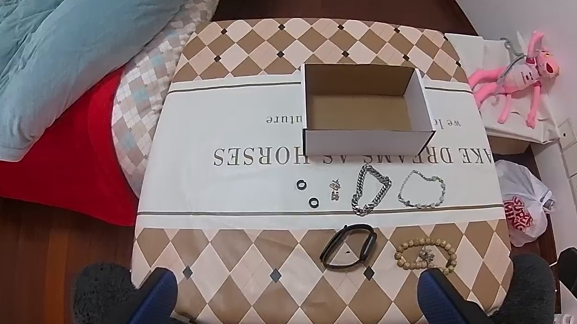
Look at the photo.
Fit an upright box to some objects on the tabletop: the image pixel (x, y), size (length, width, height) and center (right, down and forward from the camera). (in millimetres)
1. black bracelet: [331, 248]; [72, 49, 27]; [77, 107, 352] mm
2. white cardboard box: [366, 109]; [185, 138, 70]; [114, -79, 417] mm

